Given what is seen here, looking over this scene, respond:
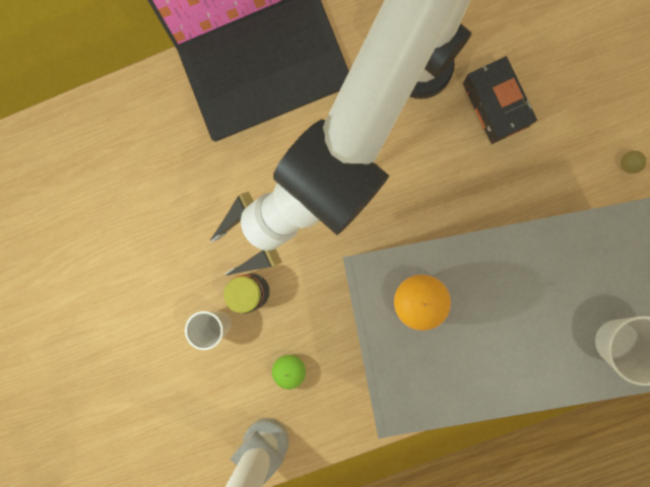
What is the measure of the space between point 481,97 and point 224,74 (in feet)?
1.628

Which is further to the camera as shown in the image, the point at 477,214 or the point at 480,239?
the point at 477,214

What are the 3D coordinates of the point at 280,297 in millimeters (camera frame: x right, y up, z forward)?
(-87, -107, 1138)

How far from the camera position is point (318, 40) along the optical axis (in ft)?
3.704

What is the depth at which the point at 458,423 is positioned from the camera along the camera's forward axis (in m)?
0.837

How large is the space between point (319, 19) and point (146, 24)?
102.1cm

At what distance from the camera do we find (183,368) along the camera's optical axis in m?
1.150

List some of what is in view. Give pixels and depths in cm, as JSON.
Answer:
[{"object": "ball", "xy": [633, 161], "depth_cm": 105.3}, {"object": "box", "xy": [499, 99], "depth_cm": 105.0}, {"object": "cup", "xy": [207, 329], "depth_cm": 113.3}, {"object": "jar", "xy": [246, 293], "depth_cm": 104.1}]

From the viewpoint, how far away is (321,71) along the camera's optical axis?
1.128 m

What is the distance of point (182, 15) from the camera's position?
1.099 metres

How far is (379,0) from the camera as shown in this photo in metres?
1.135

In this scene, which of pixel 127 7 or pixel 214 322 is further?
pixel 127 7

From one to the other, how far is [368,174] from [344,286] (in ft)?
1.747

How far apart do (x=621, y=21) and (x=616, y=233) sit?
1.680 ft

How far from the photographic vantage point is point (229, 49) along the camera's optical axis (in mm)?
1142

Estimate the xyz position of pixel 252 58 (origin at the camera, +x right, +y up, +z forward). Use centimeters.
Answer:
(-14.3, 36.5, 113.8)

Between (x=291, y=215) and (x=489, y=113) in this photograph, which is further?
(x=489, y=113)

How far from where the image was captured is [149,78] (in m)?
1.167
